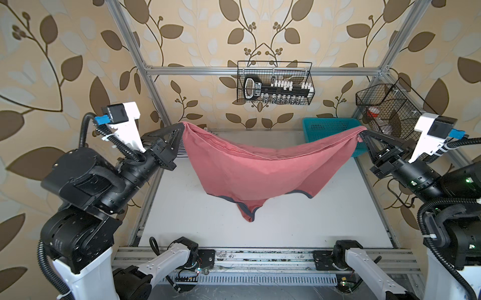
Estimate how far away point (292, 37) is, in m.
0.829
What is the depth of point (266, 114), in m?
1.173
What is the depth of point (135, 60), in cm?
87.8
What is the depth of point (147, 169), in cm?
34.2
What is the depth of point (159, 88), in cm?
102.9
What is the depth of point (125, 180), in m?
0.316
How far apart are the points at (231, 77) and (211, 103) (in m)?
0.208
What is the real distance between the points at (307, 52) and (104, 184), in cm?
94.2
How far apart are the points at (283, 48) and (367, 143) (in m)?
0.639
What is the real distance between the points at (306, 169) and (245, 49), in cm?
65.1
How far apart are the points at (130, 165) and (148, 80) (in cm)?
80.6
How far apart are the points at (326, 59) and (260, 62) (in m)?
0.321
